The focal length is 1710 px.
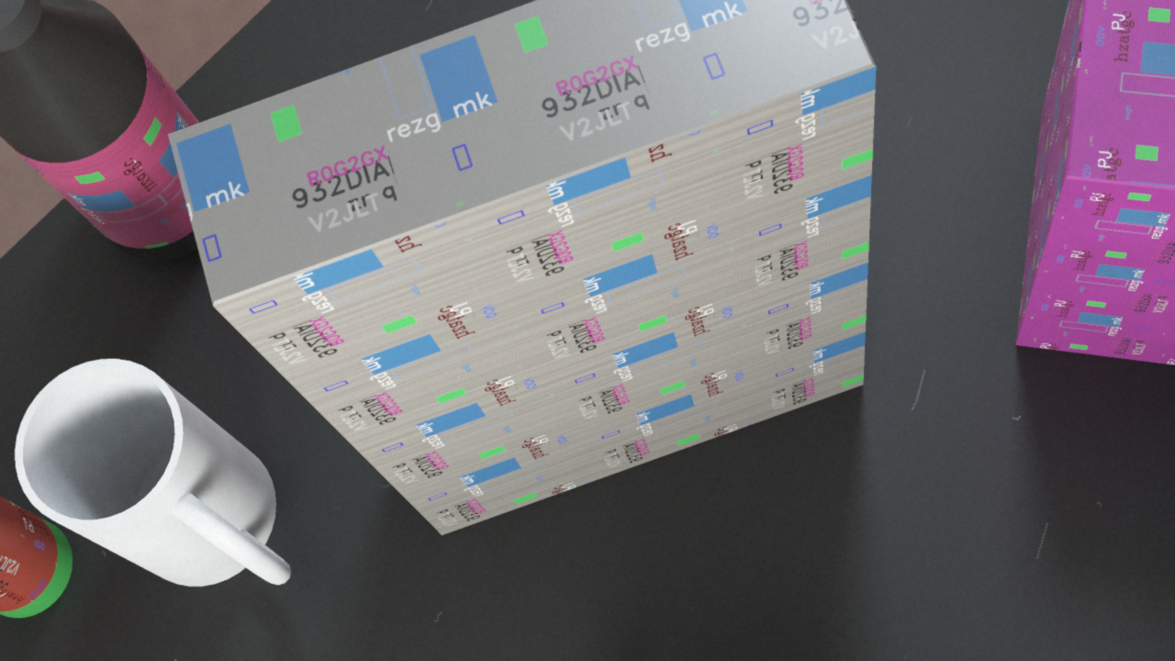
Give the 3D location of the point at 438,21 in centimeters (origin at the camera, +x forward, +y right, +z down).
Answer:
(80.1, -7.0, -14.5)

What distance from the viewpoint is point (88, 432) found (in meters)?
0.681

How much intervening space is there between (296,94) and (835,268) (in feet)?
0.660

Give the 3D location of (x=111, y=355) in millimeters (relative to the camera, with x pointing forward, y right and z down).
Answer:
(767, -214, 11)

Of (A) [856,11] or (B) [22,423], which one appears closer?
(B) [22,423]

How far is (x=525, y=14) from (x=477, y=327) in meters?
0.104

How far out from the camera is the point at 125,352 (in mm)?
767

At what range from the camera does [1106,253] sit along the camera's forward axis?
23.80 inches

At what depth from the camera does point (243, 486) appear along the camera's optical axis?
693mm

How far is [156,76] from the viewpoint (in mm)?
702

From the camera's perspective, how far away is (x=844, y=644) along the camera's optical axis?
2.231ft

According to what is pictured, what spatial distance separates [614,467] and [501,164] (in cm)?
27.3

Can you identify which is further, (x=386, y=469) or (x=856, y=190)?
(x=386, y=469)

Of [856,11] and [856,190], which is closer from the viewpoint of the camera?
[856,190]

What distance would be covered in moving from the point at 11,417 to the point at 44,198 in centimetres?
53.3

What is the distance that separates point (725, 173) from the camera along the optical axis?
48.3cm

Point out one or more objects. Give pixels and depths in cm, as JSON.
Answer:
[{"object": "mug", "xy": [123, 453], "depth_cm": 71.4}]

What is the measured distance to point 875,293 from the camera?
28.62 inches
